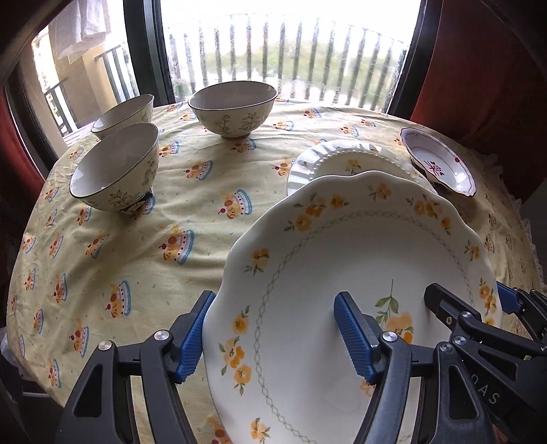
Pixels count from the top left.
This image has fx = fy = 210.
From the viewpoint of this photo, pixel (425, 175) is 26.1 centimetres away.
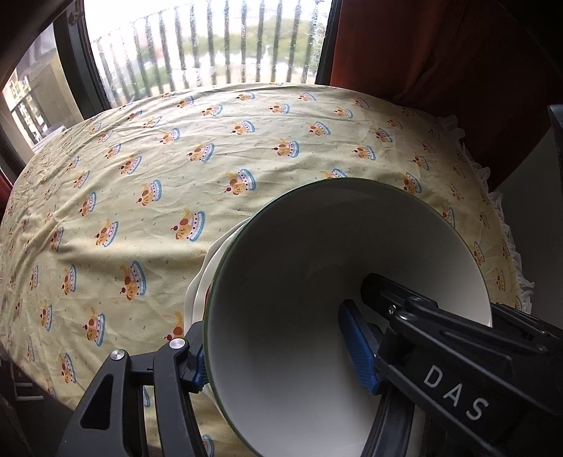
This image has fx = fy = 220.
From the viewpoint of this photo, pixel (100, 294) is 17.2 centimetres away.
